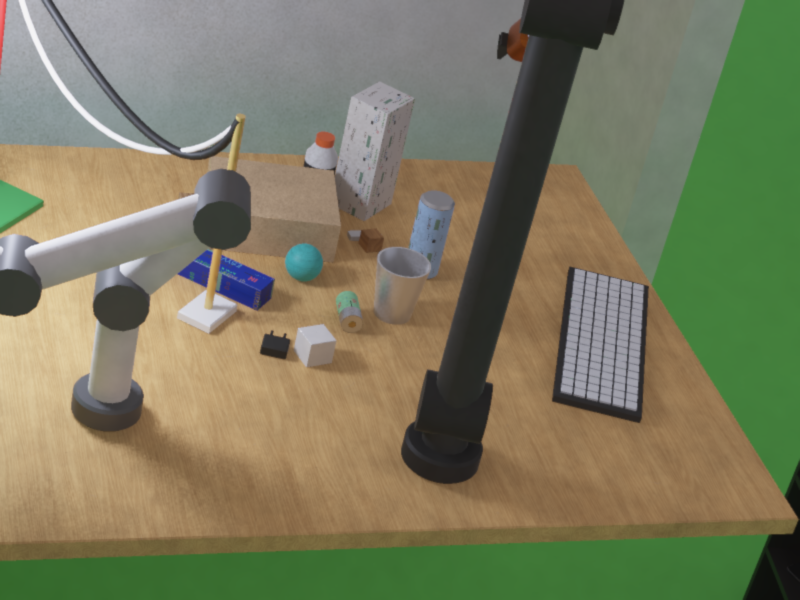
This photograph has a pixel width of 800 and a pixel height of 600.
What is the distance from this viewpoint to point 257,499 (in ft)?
7.786

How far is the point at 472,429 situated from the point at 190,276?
54.8 cm

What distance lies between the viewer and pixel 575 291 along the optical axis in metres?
2.900

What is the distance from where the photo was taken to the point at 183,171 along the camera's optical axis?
9.831 ft

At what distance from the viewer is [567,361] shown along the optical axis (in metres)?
2.737

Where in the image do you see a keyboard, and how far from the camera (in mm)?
(602,345), 2790 mm

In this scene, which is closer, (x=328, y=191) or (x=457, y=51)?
(x=328, y=191)

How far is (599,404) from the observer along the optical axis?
2668mm

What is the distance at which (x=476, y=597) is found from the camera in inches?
146.51

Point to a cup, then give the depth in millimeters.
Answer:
(399, 283), 2704 millimeters

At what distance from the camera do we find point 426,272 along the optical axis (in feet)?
8.918

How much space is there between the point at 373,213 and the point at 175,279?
1.307 ft

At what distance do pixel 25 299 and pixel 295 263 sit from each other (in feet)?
1.963

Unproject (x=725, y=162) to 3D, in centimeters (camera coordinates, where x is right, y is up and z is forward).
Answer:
(95.6, 40.4, 548.8)

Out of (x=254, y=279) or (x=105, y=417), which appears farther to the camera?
(x=254, y=279)

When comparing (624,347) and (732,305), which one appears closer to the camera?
(624,347)

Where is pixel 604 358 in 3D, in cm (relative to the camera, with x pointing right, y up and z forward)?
(30.2, -8.6, 276.2)

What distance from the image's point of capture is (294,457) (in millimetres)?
2457

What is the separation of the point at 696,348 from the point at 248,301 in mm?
2144
